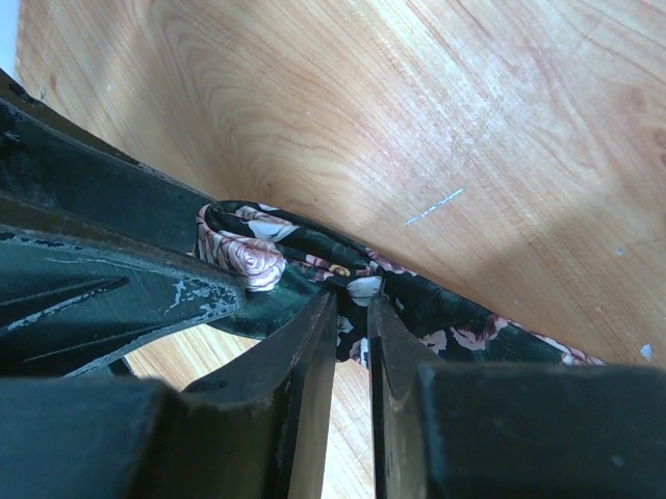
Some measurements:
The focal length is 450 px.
Figure out whether the spot at pixel [267, 36] or the spot at pixel [611, 174] is nearer the camera. spot at pixel [611, 174]
What's the depth of the spot at pixel [598, 100] in this frame in centimeters? Digits only. 10.5
From the camera, how far is the spot at pixel [528, 286] in centimeters? Digits only. 12.7
What's the camera depth reading for the spot at pixel [27, 346] in centimeters? Digits only. 13.1
Which is closer to the camera if you compare the spot at pixel [517, 54] and the spot at pixel [24, 401]? spot at pixel [24, 401]
